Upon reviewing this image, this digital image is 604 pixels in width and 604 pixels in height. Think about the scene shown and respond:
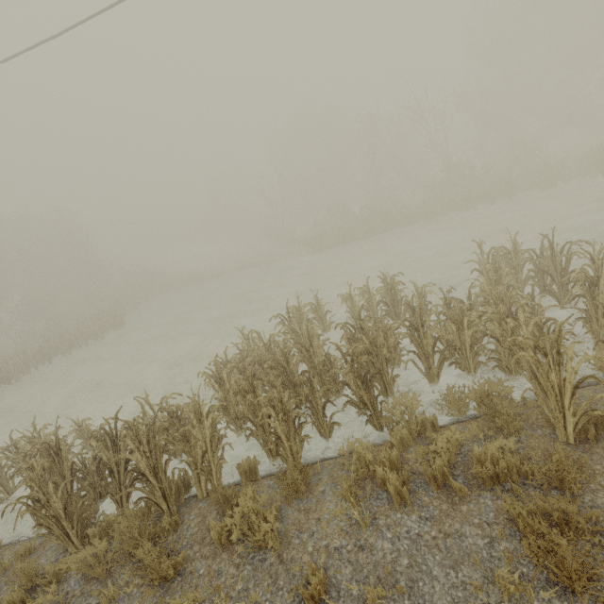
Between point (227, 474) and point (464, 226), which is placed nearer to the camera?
point (227, 474)

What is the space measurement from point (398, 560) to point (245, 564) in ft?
6.32

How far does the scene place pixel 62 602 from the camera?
421 cm

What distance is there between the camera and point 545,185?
20.2 m

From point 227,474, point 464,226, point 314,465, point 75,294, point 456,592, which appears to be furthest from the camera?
point 75,294

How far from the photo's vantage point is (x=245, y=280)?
29016mm

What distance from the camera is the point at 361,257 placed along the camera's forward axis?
2130cm

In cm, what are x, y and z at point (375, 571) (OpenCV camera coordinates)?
(81, 297, 333)

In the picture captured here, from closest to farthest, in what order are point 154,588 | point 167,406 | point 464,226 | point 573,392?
point 573,392
point 154,588
point 167,406
point 464,226

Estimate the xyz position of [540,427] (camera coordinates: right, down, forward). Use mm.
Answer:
(3378, 1786, 4281)

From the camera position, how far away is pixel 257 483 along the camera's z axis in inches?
204

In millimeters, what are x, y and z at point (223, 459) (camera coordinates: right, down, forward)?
(-1394, 2780, 5344)

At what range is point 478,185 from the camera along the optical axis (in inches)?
923

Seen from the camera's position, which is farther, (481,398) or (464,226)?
(464,226)

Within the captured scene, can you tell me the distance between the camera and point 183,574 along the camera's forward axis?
4016 millimetres

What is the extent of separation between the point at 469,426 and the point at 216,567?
13.3 feet

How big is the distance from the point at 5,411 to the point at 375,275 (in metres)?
20.4

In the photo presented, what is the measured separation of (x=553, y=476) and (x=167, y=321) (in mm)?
23971

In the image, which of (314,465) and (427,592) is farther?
(314,465)

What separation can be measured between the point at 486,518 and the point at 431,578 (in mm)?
923

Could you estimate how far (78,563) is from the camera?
163 inches
